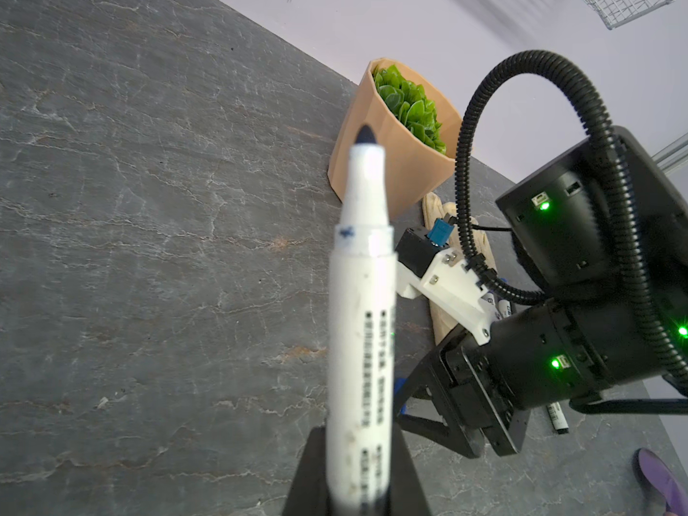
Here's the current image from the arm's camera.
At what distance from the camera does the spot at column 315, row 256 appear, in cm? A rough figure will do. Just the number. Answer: 33
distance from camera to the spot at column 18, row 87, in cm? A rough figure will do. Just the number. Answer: 26
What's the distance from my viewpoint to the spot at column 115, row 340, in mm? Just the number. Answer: 212
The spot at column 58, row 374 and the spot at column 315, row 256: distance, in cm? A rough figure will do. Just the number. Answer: 21
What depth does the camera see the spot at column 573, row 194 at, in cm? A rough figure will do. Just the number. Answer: 16
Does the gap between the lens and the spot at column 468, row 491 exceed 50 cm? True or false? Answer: False
